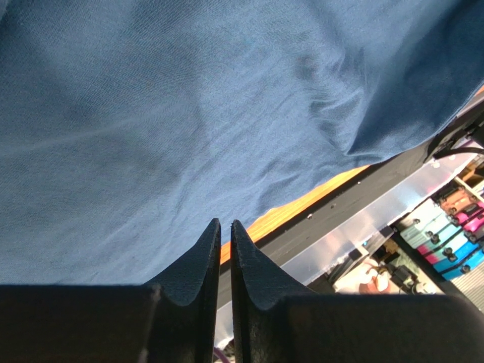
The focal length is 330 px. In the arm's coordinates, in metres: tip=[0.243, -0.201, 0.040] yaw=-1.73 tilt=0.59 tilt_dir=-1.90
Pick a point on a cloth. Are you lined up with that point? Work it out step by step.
Cloth: at (115, 121)
Going straight down, the gripper lands at: (188, 174)
Offset right in the image ≈ -0.025 m
Offset up in the image ≈ 0.052 m
Image right, in the arm's axes = (cos(yaw), sin(yaw)) = (cos(-1.73), sin(-1.73)) = (-0.159, -0.987)
Image up, in the arm's axes = (-sin(yaw), cos(yaw)) = (0.987, -0.159)
Move = offset right × image right + offset up × image up = -0.025 × (-0.159, -0.987) + 0.052 × (0.987, -0.159) = (0.055, 0.016) m
New position = tip + move = (0.243, -0.201) + (0.055, 0.016) = (0.298, -0.185) m
Distance to move = √(0.055² + 0.016²) = 0.057 m
Lined up (within 0.02 m)? 0.057 ≥ 0.02, so no
